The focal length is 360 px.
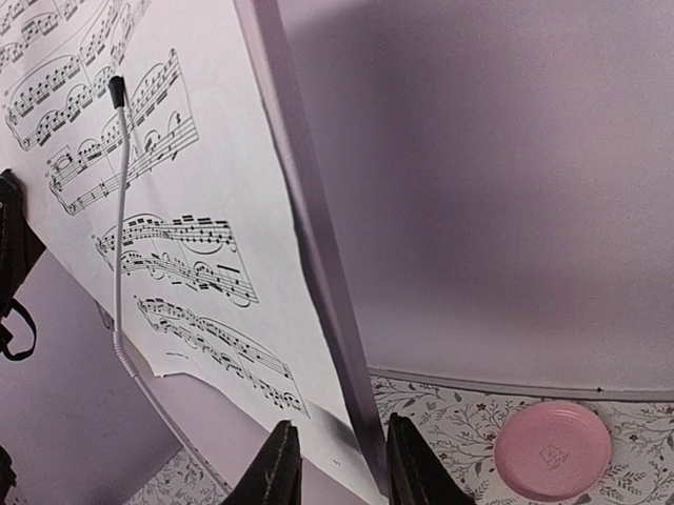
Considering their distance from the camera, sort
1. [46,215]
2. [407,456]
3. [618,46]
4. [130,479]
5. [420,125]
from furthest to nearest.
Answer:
[130,479] → [420,125] → [618,46] → [46,215] → [407,456]

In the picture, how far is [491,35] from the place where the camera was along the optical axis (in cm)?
38.9

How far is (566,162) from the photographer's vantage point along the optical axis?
41.4cm

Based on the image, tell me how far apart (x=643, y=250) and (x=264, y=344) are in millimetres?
549

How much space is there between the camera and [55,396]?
0.565 m

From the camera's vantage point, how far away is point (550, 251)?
0.484 m

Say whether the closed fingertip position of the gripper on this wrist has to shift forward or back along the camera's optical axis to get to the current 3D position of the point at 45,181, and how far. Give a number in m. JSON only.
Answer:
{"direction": "forward", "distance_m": 0.050}

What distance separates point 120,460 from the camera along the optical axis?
0.664 metres

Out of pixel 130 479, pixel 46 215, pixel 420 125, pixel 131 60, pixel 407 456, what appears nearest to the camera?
pixel 407 456

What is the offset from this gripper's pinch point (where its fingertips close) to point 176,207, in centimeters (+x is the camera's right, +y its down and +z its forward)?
(-5.2, -6.6, 1.1)

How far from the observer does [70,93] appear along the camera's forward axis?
11.8cm

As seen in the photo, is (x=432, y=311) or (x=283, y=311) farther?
(x=432, y=311)

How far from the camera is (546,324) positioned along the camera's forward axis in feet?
1.761

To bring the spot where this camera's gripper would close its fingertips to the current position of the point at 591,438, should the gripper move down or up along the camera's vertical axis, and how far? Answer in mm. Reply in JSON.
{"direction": "down", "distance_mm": 255}

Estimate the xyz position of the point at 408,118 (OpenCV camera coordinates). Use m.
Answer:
(0.105, -0.200, 0.513)

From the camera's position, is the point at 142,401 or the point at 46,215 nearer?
the point at 46,215

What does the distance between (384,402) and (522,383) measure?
289mm

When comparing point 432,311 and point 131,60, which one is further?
point 432,311

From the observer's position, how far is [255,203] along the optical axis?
2.96 inches

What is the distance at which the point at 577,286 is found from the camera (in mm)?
479

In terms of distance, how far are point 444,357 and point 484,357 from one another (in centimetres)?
8.7

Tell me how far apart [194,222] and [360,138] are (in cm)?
51.2

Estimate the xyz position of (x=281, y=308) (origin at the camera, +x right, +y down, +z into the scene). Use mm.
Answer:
(-14, 14, 87)

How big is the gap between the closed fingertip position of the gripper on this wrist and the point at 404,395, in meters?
0.678

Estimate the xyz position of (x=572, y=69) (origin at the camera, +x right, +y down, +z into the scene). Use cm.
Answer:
(29.9, -23.1, 35.2)

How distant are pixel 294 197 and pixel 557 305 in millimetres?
585

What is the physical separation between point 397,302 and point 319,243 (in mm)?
645
